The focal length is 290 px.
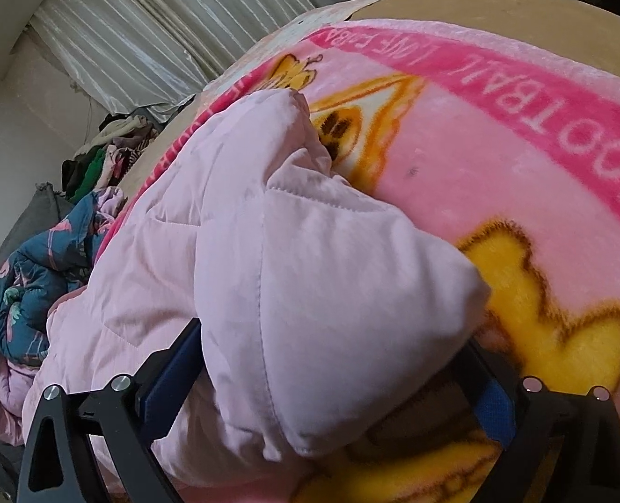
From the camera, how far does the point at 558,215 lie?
4.08 inches

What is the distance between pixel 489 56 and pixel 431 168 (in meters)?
0.166

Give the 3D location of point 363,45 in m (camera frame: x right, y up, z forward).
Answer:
(0.079, 0.322, 0.358)

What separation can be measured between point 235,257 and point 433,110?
8.00 inches

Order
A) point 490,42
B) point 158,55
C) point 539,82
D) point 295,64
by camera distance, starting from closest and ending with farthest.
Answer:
point 539,82, point 490,42, point 295,64, point 158,55

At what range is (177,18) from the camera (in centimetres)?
168.3

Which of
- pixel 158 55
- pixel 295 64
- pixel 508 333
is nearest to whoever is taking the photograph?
pixel 508 333

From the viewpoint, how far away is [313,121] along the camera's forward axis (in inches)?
11.83

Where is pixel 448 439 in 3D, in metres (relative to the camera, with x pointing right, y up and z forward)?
(0.056, -0.080, 0.091)

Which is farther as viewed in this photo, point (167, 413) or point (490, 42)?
point (490, 42)

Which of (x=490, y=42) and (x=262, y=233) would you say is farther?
(x=490, y=42)

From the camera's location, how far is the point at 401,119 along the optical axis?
0.211 m

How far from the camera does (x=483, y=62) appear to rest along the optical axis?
19.0 cm

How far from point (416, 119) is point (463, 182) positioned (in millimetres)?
81

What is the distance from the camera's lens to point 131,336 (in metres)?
0.120

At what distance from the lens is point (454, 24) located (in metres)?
0.260

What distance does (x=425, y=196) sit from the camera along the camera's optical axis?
0.166 meters

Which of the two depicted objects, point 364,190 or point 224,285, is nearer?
point 224,285

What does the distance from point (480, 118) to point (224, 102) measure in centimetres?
58.8

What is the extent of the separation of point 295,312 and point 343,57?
1.481 feet

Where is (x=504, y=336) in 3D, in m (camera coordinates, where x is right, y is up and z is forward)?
(0.083, -0.038, 0.099)

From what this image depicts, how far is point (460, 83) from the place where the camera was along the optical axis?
19.3cm

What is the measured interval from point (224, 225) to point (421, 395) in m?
0.107
